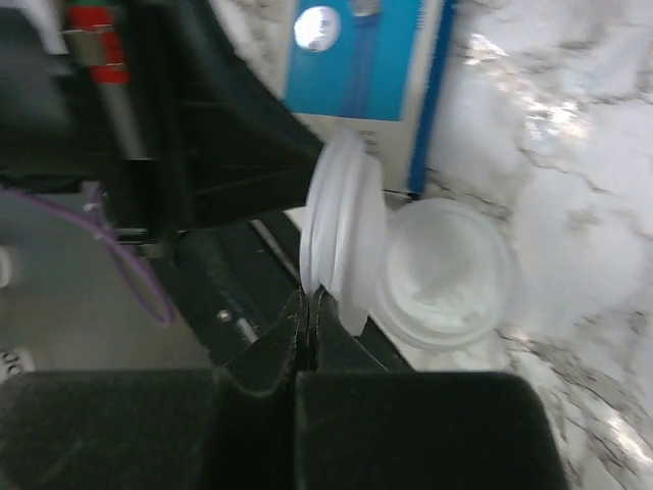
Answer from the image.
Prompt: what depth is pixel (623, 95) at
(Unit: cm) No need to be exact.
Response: 21 cm

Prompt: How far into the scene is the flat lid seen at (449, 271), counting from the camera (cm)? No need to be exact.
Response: 26 cm

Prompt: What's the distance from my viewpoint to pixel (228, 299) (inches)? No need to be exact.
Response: 14 in

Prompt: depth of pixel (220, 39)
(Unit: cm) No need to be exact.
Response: 14 cm

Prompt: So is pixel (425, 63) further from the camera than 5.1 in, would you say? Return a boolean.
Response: true

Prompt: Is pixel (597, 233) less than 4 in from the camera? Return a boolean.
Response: false

